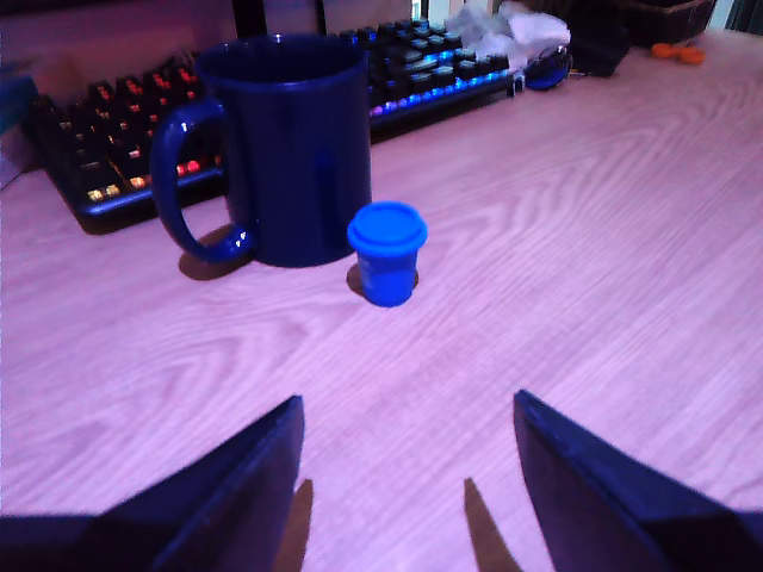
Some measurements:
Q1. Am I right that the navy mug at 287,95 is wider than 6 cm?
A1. yes

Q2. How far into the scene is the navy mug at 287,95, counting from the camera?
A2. I'd estimate 22.9 cm.

